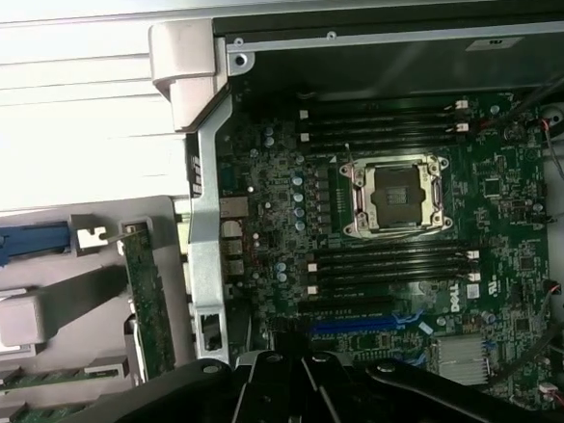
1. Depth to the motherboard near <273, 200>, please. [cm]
Somewhere near 35.2 cm.
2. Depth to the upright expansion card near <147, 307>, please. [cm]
Somewhere near 30.6 cm.
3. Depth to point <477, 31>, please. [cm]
Somewhere near 21.0 cm.
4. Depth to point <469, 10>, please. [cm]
Somewhere near 20.8 cm.
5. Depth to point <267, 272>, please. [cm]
Somewhere near 35.3 cm.
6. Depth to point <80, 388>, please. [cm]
Somewhere near 35.7 cm.
